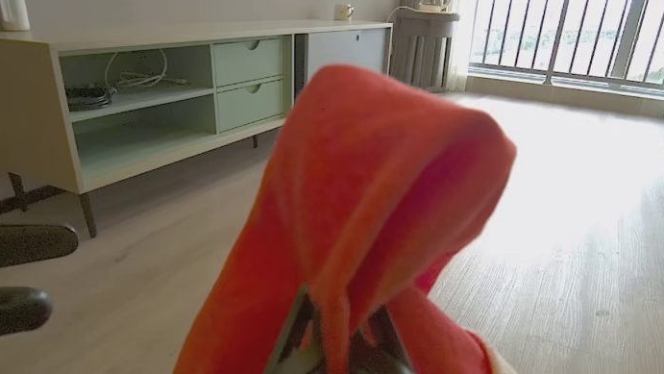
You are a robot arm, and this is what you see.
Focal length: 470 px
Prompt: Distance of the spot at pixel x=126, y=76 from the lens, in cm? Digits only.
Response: 154.9

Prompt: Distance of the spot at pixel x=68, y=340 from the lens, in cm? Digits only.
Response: 93.4

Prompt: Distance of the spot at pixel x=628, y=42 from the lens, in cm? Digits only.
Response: 336.5

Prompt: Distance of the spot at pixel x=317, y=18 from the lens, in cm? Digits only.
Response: 270.3

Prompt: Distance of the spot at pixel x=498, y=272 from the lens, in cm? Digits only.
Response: 123.5

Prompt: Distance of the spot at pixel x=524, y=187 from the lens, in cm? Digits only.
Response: 181.8

